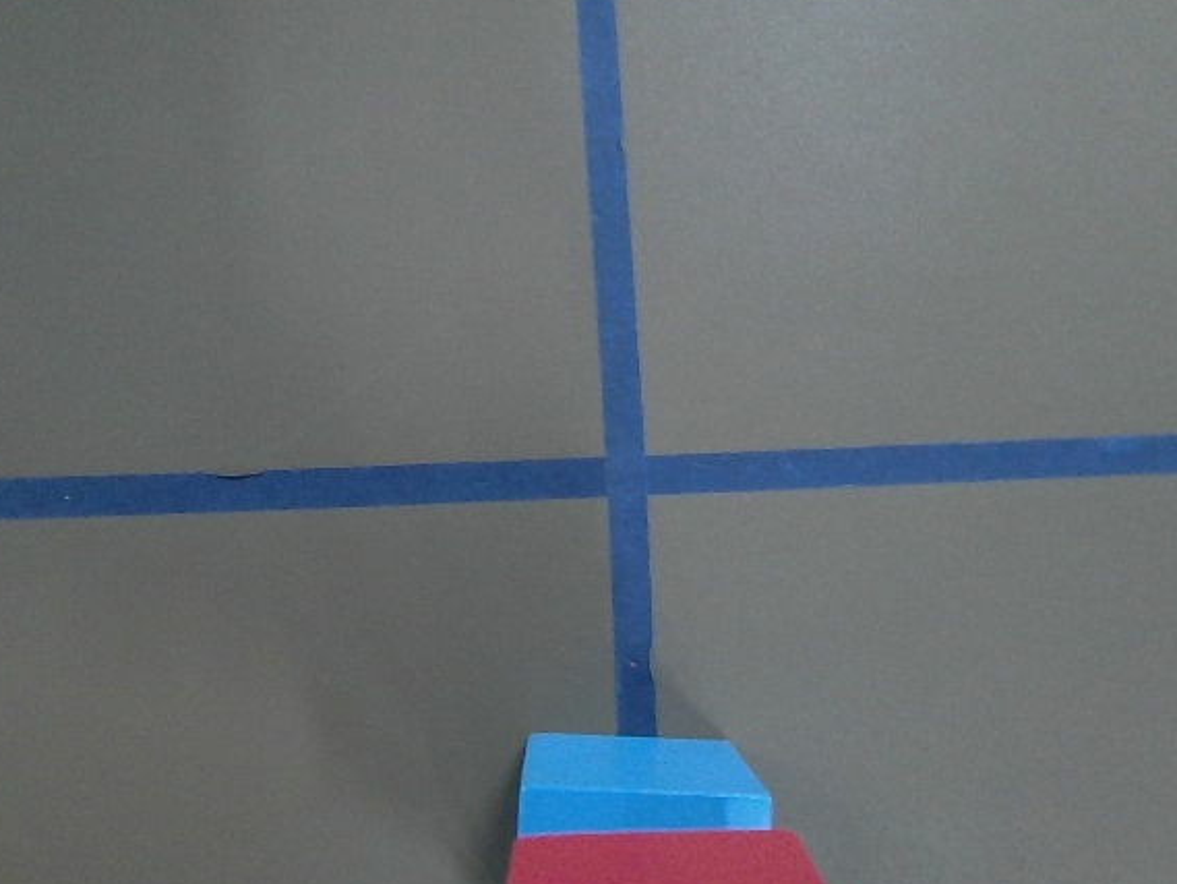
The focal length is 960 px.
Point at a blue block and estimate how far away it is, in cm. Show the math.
Location: (586, 783)
Edges: (522, 784), (762, 784)
Size in pixels = 762 - 522 = 240 px
Physical size ≈ 5.0 cm
Depth = focal length × physical size / size in pixels = 960 × 5.0 / 240 = 20.0 cm
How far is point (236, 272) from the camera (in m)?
0.24
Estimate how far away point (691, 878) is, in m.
0.15
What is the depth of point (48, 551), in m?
0.24
